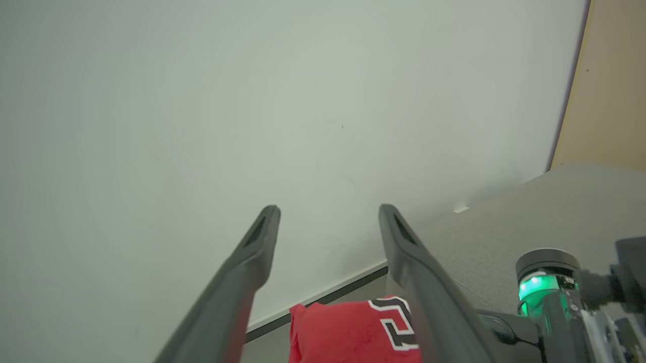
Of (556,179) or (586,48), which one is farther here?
(586,48)

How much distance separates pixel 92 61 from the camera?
1.315ft

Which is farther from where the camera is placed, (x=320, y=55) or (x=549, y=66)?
(x=549, y=66)

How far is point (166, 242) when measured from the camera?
1.823 ft

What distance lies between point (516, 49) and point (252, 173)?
1.07 meters

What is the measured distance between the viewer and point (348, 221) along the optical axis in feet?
2.59

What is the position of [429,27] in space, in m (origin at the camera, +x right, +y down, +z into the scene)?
(0.305, -0.476, 0.691)

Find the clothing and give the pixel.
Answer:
[348, 327]

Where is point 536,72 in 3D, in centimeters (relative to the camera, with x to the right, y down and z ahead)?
(90.7, -51.3, 100.1)

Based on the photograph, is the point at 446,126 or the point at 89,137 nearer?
the point at 89,137

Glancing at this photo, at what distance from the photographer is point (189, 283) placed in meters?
0.61

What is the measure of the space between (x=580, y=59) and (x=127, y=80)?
1.71m

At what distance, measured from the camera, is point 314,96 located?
0.61 metres

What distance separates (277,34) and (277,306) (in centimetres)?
74.1

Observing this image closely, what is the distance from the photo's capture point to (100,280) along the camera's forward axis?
514mm

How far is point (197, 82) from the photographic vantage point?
48.6cm

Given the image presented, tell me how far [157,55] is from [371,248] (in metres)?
0.79

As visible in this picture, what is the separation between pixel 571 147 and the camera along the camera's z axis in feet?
3.87
